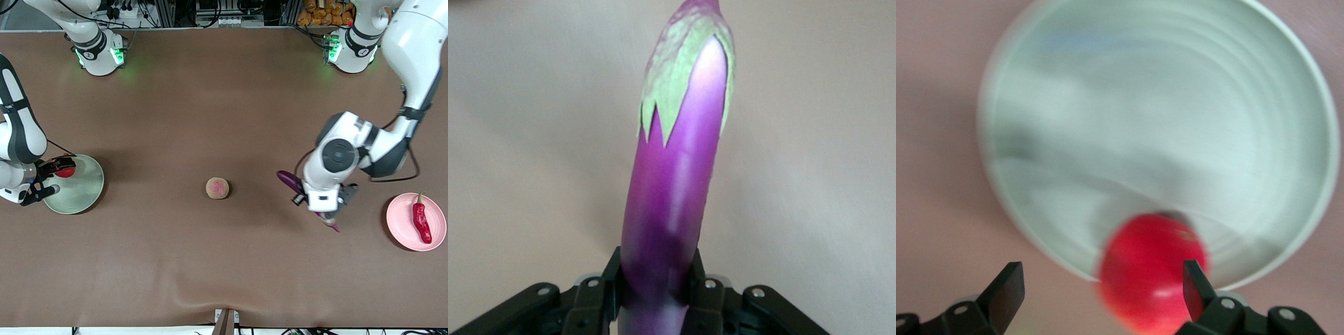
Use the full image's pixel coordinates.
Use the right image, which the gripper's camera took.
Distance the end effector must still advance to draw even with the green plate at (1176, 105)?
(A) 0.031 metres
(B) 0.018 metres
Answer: (B)
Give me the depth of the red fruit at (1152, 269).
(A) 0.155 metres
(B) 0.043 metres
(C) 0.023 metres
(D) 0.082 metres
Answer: (A)
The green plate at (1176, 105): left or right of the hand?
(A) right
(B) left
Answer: (A)
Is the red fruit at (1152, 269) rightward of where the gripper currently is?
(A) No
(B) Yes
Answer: (B)
